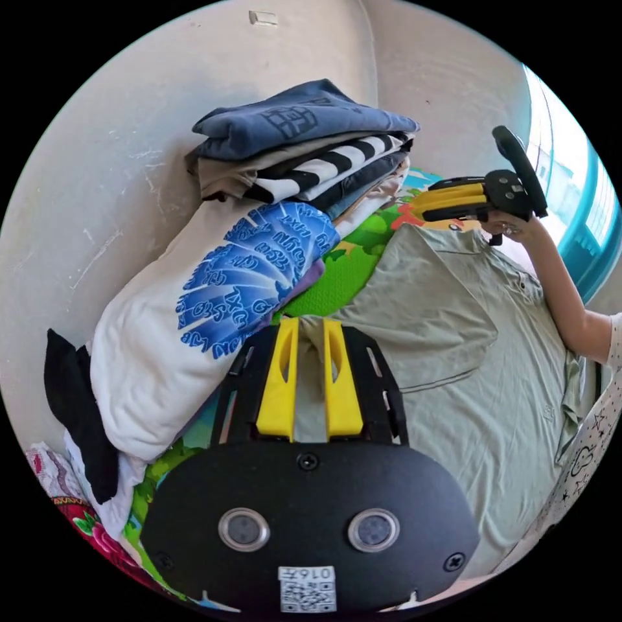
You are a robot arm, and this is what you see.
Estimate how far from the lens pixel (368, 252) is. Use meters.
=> 0.339 meters
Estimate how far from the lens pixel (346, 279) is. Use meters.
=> 0.311 meters
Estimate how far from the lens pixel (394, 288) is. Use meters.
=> 0.274 meters
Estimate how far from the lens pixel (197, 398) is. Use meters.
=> 0.167 meters
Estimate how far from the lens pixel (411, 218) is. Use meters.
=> 0.386 meters
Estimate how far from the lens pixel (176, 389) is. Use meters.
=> 0.151 meters
